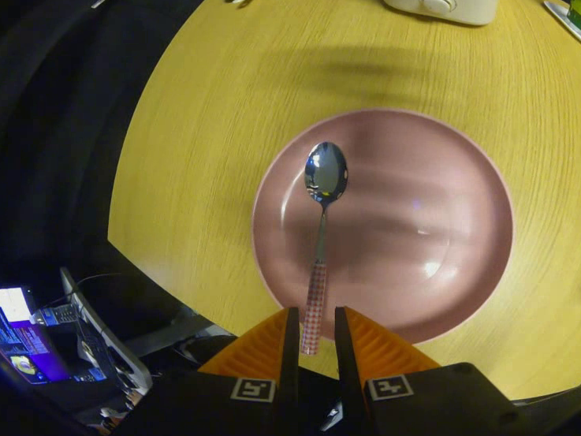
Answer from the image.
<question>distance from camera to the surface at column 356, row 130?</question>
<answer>198 mm</answer>
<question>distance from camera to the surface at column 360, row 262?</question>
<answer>211 mm</answer>
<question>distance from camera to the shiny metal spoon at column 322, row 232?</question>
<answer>219 mm</answer>
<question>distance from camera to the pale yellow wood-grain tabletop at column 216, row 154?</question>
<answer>285 mm</answer>
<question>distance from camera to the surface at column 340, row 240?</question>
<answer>218 mm</answer>
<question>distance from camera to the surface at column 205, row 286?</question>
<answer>300 mm</answer>
